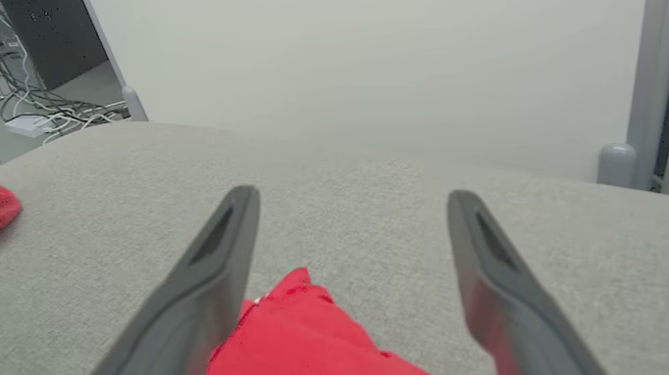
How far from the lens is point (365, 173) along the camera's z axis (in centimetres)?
37.1

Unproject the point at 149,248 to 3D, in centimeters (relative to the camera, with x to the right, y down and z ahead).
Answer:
(-12.2, 4.0, 32.2)

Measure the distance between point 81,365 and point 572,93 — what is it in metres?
0.531

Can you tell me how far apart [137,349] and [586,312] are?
0.208 metres

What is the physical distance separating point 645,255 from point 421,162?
17.4 centimetres

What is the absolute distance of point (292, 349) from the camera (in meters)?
0.188

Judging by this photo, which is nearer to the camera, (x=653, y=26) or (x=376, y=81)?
(x=653, y=26)

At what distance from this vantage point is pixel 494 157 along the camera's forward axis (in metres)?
0.635

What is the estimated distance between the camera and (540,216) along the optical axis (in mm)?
287

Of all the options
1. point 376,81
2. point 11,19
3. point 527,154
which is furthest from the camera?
point 11,19

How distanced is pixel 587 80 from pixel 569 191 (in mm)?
267

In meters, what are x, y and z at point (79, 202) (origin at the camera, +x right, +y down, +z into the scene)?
(-0.209, 0.012, 0.401)

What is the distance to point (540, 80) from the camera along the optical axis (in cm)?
54.5

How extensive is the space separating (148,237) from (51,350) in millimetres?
93

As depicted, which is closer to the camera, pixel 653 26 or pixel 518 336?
pixel 518 336

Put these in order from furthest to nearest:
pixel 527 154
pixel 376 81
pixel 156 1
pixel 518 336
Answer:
pixel 156 1 > pixel 376 81 > pixel 527 154 > pixel 518 336

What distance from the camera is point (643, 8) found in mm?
448

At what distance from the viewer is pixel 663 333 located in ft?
0.650

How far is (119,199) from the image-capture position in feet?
1.291

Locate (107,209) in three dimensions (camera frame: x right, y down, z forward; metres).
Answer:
(-0.177, 0.016, 0.382)

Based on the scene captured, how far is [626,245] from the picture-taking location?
251 mm

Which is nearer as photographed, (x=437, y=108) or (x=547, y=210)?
(x=547, y=210)

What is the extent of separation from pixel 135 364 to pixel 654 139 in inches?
23.50
